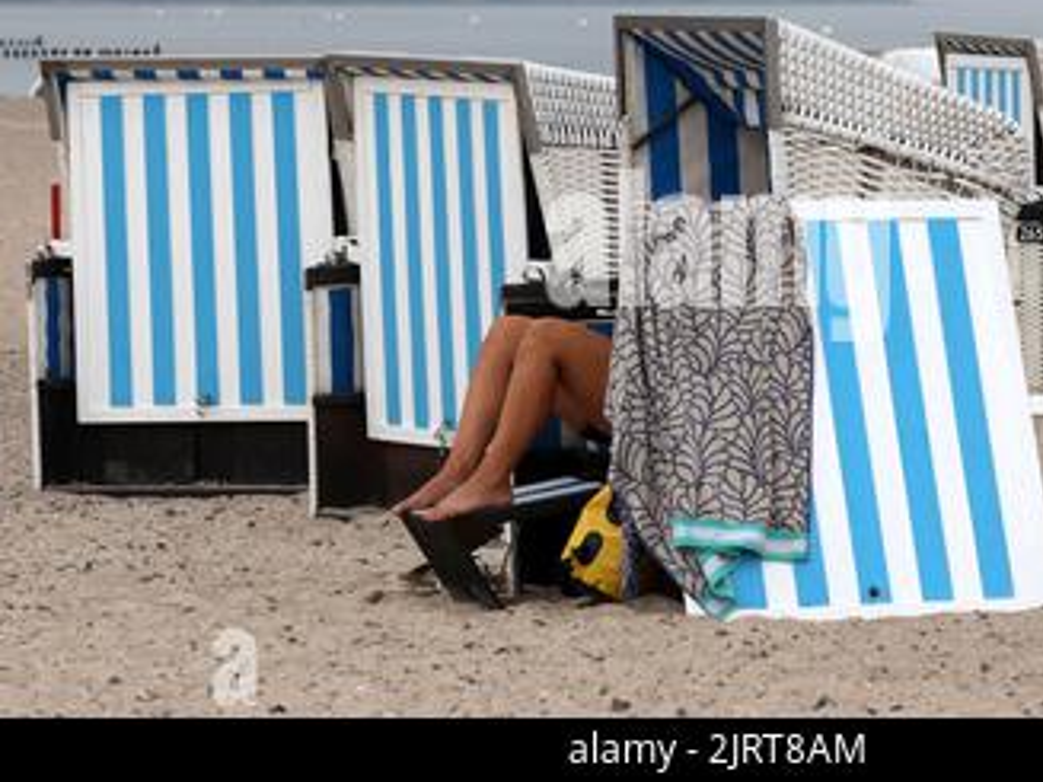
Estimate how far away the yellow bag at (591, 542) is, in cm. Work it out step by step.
Endpoints: (604, 485), (599, 597)
True size ≈ 25.1 cm
Size in pixels = √((604 - 599)² + (597 - 485)²) = 112 px
Focal length ≈ 6290 px
Depth = focal length · true size / size in pixels = 6290 · 25.1 / 112 = 1409.6 cm
